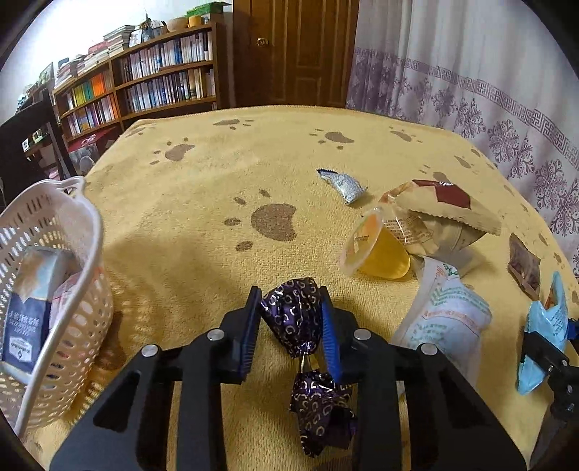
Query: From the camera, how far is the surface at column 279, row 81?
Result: ~127.1 centimeters.
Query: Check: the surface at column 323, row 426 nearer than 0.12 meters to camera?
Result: Yes.
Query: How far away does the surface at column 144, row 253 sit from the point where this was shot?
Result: ~14.7 centimeters.
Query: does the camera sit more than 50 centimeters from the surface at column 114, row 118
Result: Yes.
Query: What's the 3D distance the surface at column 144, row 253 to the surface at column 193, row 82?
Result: ~146.2 centimeters.
